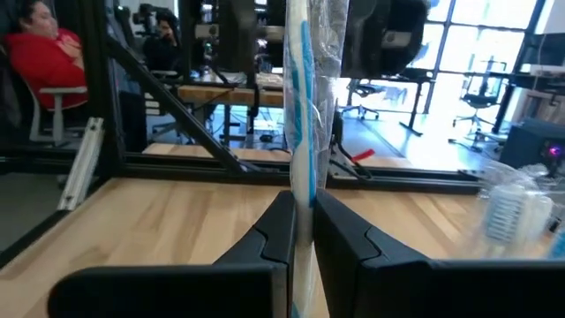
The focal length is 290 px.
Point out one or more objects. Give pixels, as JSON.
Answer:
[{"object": "clear plastic wrapper", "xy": [309, 115]}]

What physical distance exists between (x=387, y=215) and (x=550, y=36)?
157.04 inches

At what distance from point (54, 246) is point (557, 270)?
1.411 ft

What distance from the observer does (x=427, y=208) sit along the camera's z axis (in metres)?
0.477

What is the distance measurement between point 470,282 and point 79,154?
0.523 metres

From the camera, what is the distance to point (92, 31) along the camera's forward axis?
0.414 m

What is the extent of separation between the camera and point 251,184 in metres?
0.511

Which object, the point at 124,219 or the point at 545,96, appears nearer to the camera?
the point at 124,219

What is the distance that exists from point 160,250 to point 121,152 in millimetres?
234

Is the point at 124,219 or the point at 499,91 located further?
the point at 499,91

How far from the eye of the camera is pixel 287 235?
0.070 m

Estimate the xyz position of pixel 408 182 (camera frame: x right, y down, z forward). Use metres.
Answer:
(0.237, 0.048, 0.532)

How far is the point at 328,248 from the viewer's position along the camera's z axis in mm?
81

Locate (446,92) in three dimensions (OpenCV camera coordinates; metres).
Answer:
(2.381, -0.920, 4.097)

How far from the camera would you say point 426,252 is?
0.373m

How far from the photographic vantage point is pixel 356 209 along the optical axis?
1.504ft

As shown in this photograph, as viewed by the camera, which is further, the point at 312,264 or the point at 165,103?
the point at 165,103

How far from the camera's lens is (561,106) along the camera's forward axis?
2741 millimetres
